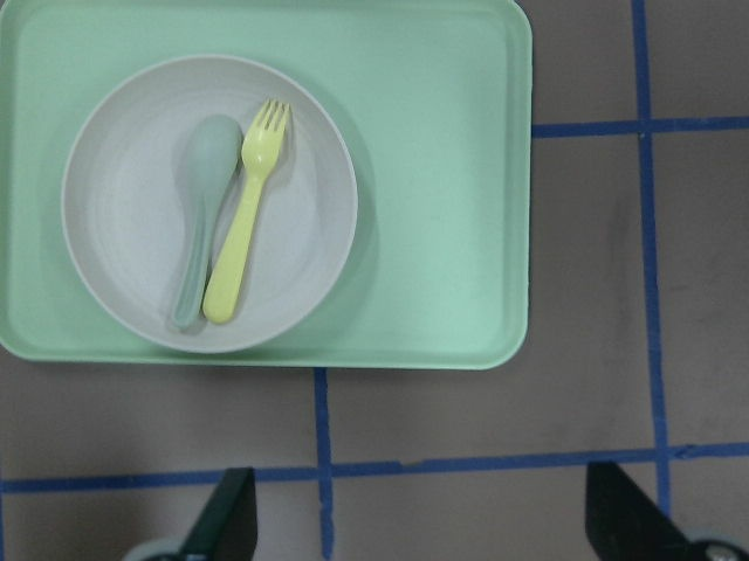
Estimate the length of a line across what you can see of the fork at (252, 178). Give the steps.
Real size: about 16.2 cm
Opposite edges: (213, 321), (274, 99)
Size in pixels = sqrt((274 - 213)^2 + (321 - 99)^2) = 230 px
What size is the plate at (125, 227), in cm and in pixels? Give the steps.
Real size: about 20.1 cm
Opposite edges: (209, 55), (209, 352)
Size in pixels = 352 - 55 = 297 px
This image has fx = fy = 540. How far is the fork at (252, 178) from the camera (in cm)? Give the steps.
Distance = focal length * real size / size in pixels = 540 * 16.2 / 230 = 38.0 cm
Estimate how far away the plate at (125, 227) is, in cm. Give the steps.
Distance = focal length * real size / size in pixels = 540 * 20.1 / 297 = 36.5 cm
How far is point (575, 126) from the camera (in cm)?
39.4
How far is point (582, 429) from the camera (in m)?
0.392
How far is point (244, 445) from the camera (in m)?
0.389
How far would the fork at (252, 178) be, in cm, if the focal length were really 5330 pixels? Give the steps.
Distance = focal length * real size / size in pixels = 5330 * 16.2 / 230 = 375.4 cm
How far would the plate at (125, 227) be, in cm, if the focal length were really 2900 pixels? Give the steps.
Distance = focal length * real size / size in pixels = 2900 * 20.1 / 297 = 196.3 cm
